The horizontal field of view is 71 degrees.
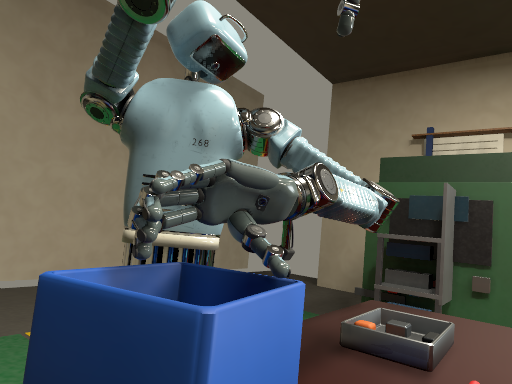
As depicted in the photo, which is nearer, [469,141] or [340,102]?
[469,141]

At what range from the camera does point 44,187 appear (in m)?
5.523

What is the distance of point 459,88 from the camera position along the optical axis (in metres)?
6.456

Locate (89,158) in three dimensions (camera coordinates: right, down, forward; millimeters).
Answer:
(-2828, -569, 6080)

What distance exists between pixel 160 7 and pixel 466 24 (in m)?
6.284

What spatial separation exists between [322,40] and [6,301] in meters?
5.992

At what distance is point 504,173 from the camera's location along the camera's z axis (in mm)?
3518

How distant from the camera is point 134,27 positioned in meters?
0.640

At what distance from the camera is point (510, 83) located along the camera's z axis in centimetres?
599.7

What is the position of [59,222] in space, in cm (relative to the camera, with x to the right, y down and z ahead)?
(-313.3, 48.6, 570.8)

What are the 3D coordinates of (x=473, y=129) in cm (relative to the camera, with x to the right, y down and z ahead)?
(378.7, -108.8, 623.3)

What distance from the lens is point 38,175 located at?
545.2 centimetres

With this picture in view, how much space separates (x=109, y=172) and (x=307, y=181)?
6.476 m

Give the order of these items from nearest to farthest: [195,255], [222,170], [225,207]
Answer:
[222,170] → [225,207] → [195,255]

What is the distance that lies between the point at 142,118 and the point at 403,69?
7336mm

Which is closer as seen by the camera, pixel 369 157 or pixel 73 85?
pixel 73 85

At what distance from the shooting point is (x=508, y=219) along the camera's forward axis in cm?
334.6

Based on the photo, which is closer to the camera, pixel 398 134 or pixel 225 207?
pixel 225 207

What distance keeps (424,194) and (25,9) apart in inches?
237.82

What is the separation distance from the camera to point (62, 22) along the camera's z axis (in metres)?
5.695

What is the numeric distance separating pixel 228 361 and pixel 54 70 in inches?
258.03

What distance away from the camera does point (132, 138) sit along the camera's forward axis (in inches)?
31.61

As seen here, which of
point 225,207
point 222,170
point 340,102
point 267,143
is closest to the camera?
point 222,170
